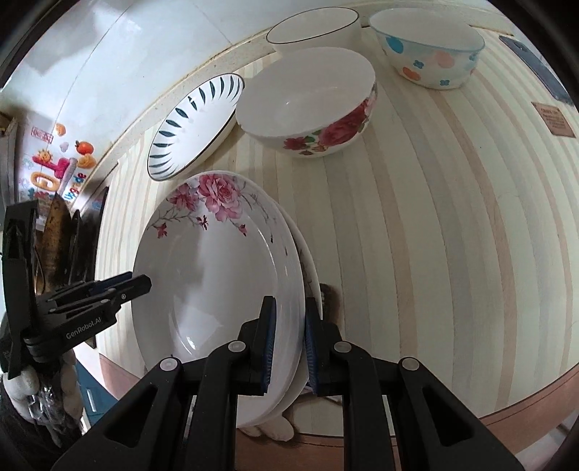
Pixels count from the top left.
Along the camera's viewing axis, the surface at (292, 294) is 11 centimeters out.
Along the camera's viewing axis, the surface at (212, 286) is 17 centimeters out.
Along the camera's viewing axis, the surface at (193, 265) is 18 centimeters out.
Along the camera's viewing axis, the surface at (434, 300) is 13 centimeters out.
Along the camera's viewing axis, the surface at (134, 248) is 30 centimeters out.
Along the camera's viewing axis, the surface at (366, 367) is 6 centimeters out.
